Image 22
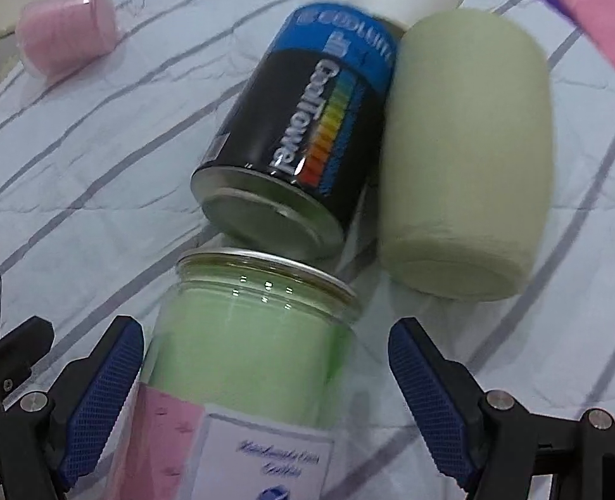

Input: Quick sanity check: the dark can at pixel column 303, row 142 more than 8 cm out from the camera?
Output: yes
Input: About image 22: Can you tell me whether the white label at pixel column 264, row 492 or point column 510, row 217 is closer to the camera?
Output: white label at pixel column 264, row 492
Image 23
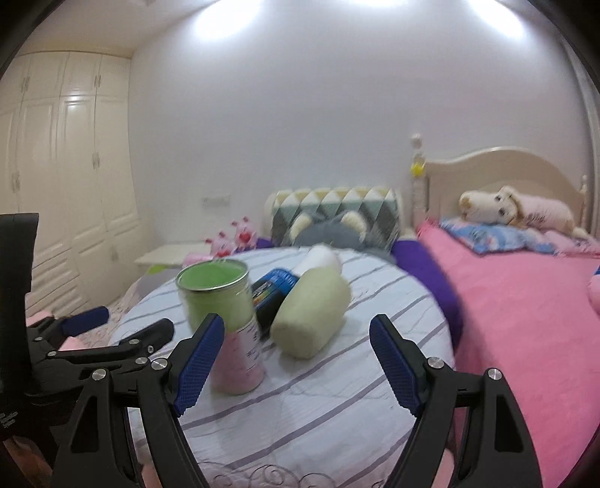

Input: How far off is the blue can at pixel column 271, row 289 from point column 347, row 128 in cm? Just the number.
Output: 113.4
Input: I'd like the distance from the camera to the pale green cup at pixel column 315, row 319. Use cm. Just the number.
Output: 24.0
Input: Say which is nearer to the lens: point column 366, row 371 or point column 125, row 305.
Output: point column 366, row 371
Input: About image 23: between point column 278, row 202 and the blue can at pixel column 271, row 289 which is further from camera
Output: point column 278, row 202
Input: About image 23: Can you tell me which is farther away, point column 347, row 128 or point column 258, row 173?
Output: point column 258, row 173
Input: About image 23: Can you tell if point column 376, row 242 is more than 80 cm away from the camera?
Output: yes
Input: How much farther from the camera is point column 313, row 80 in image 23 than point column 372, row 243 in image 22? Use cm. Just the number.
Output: 85.1
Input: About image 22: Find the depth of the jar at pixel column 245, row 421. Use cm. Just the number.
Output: 9.4
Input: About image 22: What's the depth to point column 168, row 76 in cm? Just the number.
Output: 22.7
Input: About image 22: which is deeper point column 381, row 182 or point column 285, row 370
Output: point column 381, row 182
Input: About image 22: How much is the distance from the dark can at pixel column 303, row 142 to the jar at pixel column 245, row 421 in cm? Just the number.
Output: 8.9
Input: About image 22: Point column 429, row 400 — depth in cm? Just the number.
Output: 8.9
